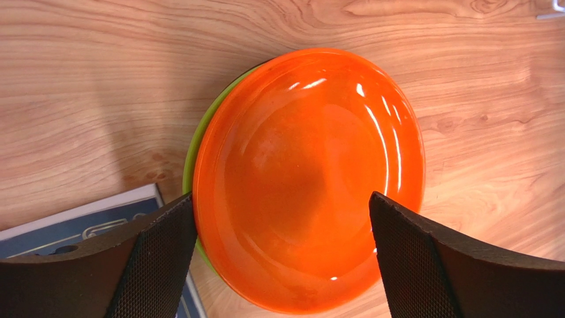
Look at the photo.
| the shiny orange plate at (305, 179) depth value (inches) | 6.6 |
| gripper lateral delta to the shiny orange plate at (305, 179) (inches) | 0.5 to the right |
